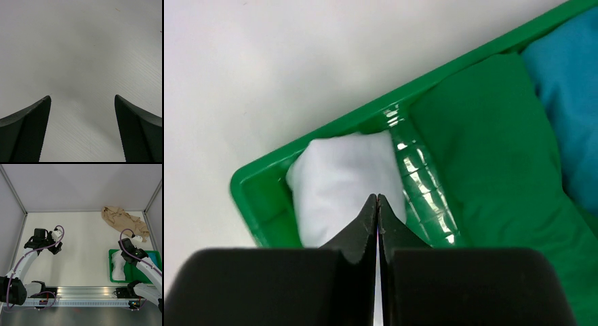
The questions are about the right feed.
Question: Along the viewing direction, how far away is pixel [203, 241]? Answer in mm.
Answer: 277

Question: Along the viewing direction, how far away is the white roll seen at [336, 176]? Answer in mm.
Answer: 205

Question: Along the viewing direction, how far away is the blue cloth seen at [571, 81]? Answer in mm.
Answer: 219

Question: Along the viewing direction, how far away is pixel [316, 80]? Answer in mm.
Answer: 268

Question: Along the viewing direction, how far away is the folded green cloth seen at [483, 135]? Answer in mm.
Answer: 213

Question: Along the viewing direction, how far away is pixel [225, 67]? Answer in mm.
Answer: 267

